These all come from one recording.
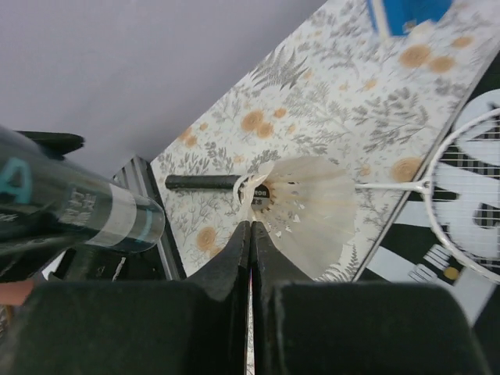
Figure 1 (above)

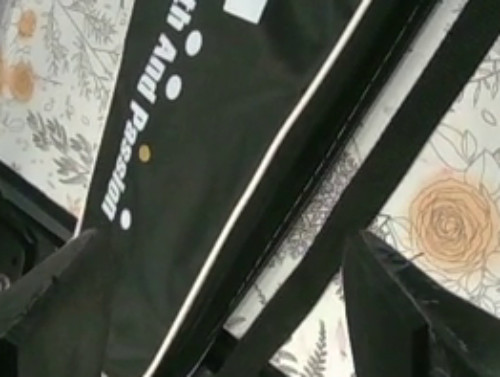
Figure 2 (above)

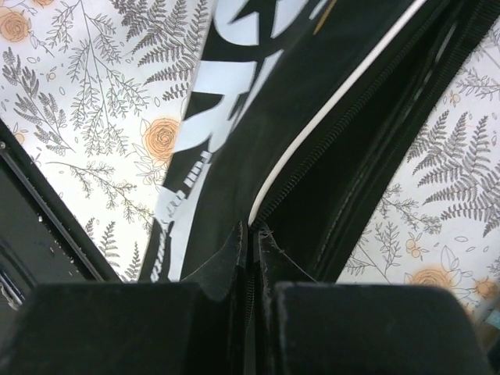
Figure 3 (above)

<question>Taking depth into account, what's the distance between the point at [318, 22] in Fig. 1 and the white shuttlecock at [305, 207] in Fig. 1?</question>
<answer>506 millimeters</answer>
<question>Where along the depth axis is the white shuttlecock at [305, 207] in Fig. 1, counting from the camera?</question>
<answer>183 millimeters</answer>
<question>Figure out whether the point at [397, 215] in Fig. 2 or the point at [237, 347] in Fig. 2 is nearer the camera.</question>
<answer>the point at [397, 215] in Fig. 2</answer>
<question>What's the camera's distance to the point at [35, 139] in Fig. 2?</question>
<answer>497 millimeters</answer>
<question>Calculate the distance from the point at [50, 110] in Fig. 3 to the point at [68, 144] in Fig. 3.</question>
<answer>36 millimeters</answer>
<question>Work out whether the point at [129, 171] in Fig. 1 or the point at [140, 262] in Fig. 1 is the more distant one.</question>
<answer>the point at [129, 171] in Fig. 1</answer>
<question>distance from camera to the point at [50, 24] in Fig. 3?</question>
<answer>281 millimeters</answer>
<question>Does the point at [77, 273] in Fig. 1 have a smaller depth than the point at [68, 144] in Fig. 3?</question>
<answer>no</answer>
